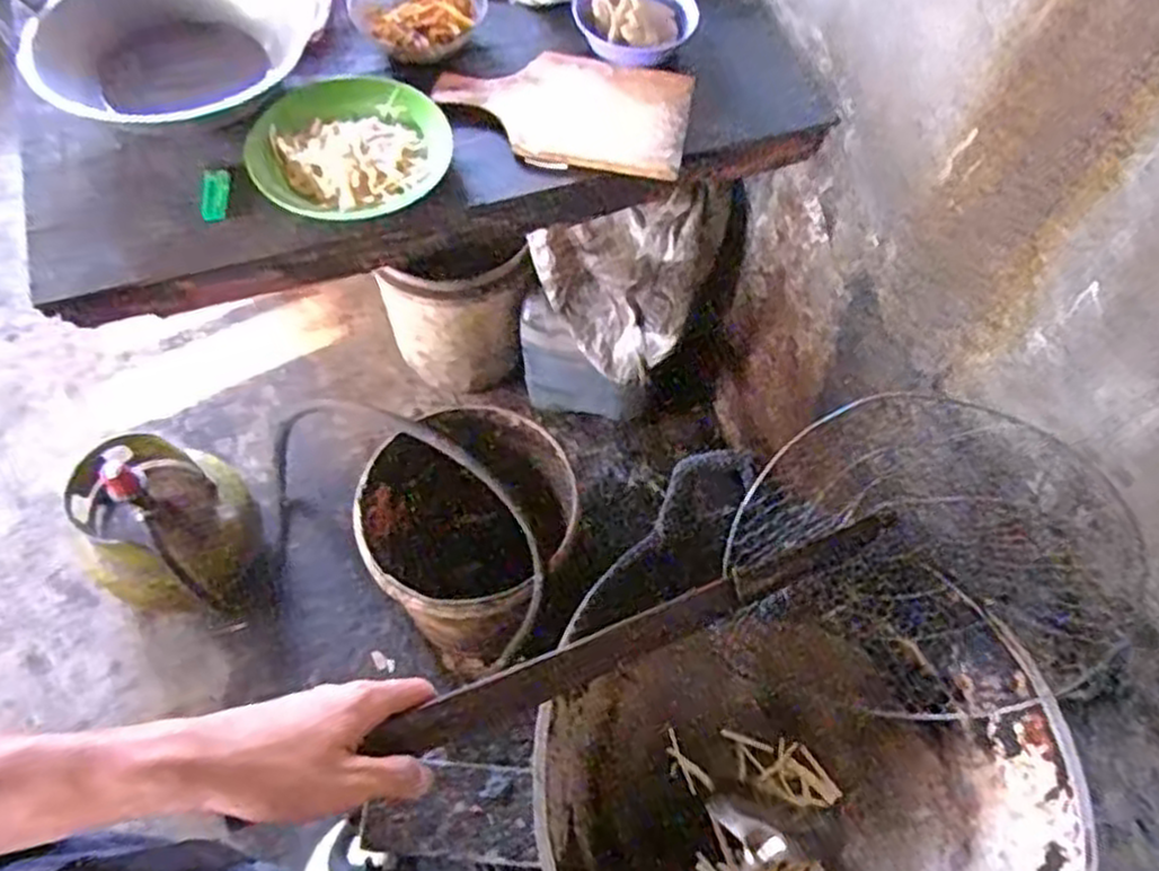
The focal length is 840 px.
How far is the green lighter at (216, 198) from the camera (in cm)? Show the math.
Endpoints: (217, 168), (214, 222)
True size ≈ 5.9 cm
Size in pixels = sqrt((217 - 214)^2 + (222 - 168)^2) = 54 px
Depth = focal length * true size / size in pixels = 840 * 5.9 / 54 = 91.8 cm
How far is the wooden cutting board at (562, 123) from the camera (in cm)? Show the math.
Endpoints: (430, 92), (686, 133)
True size ≈ 30.1 cm
Size in pixels = sqrt((686 - 430)^2 + (133 - 92)^2) = 259 px
Depth = focal length * true size / size in pixels = 840 * 30.1 / 259 = 97.6 cm
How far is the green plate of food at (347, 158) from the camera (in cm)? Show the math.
Endpoints: (242, 149), (454, 149)
True size ≈ 23.2 cm
Size in pixels = 454 - 242 = 212 px
Depth = focal length * true size / size in pixels = 840 * 23.2 / 212 = 91.9 cm
